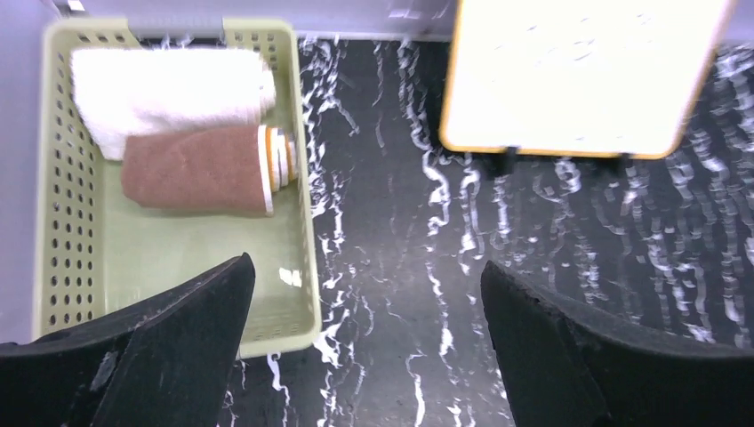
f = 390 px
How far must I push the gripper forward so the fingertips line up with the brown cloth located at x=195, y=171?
Approx. 6 in.
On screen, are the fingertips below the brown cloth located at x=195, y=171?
Yes.
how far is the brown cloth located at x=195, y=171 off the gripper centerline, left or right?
6 in to the left.
